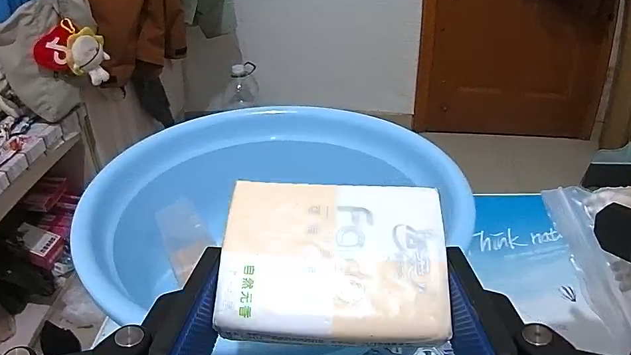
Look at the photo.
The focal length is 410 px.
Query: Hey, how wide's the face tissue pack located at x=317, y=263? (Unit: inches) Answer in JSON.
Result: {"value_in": 2.4}
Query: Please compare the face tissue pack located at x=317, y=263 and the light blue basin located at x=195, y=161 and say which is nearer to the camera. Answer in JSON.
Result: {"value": "face tissue pack"}
